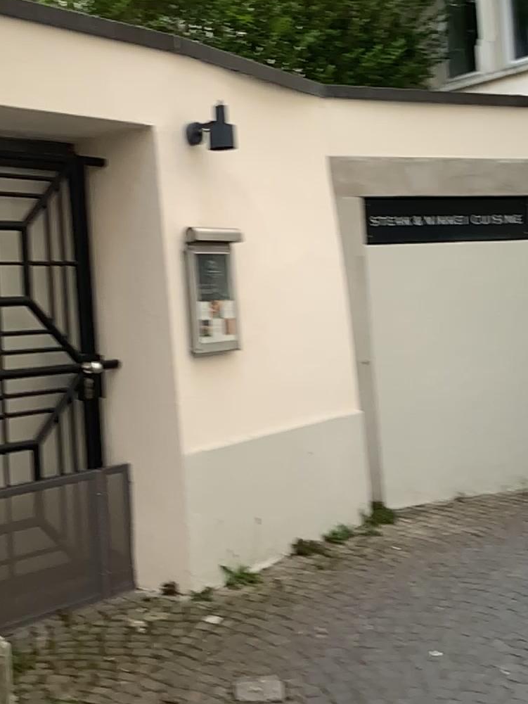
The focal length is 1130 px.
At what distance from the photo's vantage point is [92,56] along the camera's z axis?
186 inches

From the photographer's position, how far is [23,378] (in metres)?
4.97

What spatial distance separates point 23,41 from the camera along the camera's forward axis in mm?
4389

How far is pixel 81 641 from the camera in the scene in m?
4.47

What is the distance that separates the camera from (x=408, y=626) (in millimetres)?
4602

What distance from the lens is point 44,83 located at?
4.47 m
